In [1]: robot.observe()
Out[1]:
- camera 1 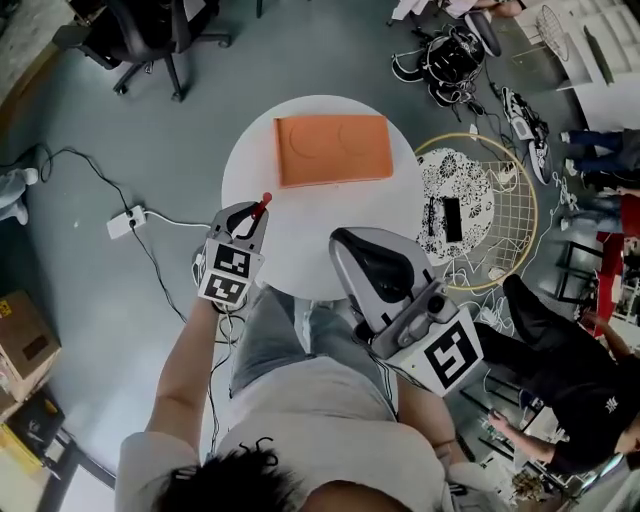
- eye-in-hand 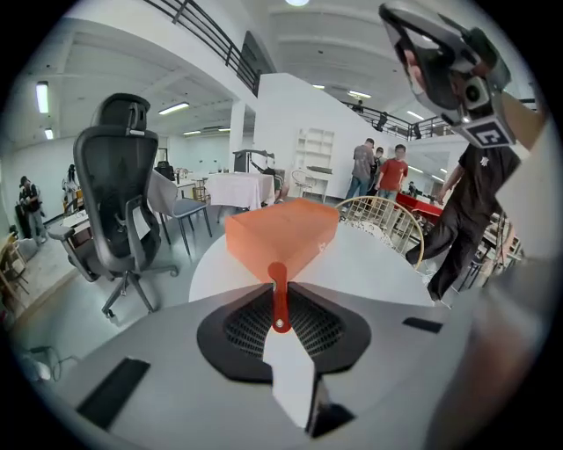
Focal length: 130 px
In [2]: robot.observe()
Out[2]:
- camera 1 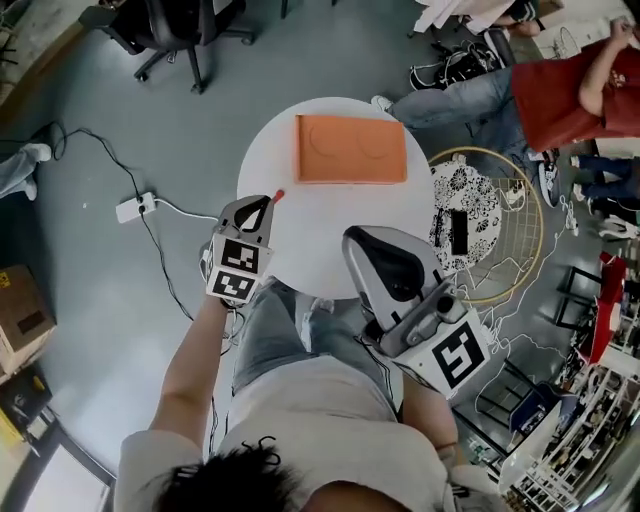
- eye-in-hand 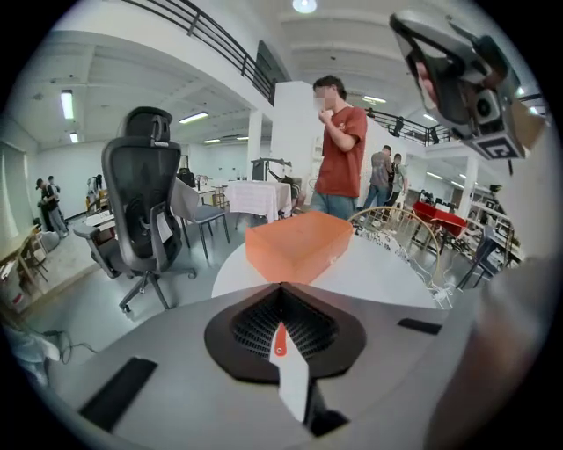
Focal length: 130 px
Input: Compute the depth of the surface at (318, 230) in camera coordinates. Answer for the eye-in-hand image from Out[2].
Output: ~0.29 metres
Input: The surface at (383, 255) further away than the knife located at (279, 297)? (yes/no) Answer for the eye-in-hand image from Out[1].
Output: yes
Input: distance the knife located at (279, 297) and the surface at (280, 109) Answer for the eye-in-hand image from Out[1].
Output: ~4.05 metres
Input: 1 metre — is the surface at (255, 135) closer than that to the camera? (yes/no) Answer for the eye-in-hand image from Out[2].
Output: no
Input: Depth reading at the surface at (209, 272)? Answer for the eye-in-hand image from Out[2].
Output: ~1.03 metres
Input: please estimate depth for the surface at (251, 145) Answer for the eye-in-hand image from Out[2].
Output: ~2.74 metres
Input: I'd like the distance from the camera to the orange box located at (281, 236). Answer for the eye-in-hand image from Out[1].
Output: ~0.20 metres
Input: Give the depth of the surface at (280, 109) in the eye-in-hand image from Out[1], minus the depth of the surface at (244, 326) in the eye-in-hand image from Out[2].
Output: 2.74 metres
